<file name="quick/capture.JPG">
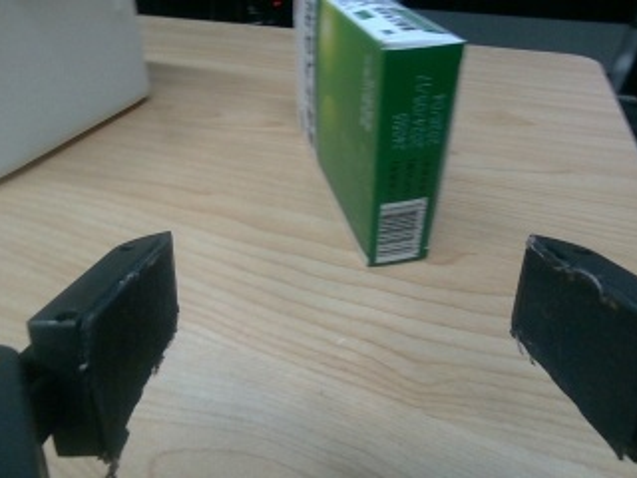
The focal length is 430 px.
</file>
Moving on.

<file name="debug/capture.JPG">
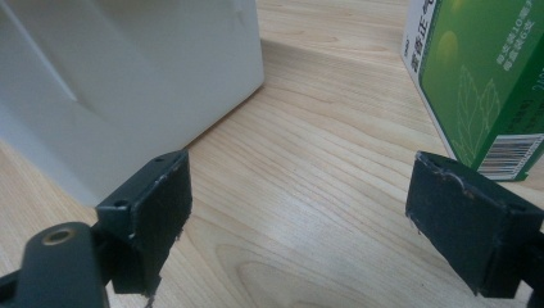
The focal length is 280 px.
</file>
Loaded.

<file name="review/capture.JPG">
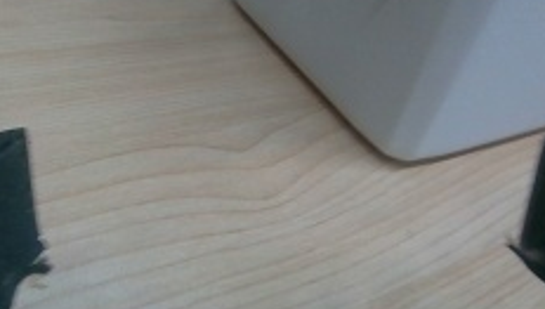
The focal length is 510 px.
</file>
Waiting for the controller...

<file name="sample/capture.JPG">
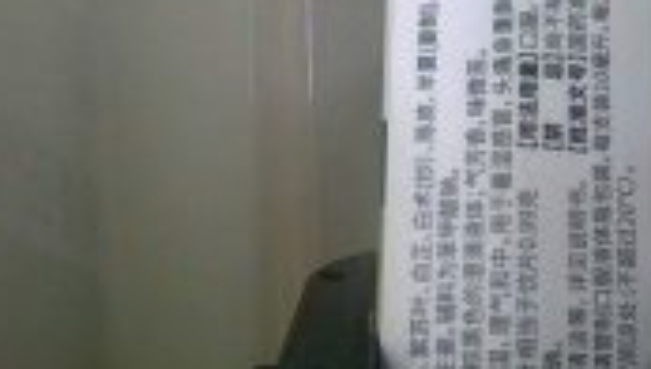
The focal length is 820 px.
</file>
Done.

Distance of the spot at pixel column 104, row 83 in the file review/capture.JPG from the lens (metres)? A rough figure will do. 0.21
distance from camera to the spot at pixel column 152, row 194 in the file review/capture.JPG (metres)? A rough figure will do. 0.17
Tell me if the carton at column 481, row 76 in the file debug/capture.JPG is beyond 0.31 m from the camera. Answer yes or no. no
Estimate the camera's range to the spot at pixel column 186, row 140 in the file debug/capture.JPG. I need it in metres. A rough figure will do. 0.19
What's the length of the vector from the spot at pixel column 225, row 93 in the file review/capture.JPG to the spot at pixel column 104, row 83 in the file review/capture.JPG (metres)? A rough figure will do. 0.05
